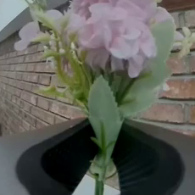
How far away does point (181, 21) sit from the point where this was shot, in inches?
10 inches.
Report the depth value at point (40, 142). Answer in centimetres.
7 centimetres.
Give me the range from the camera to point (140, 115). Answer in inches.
13 inches.
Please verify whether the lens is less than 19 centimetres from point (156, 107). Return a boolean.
False
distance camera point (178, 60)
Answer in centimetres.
27 centimetres.
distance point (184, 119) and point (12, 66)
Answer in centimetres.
112 centimetres.
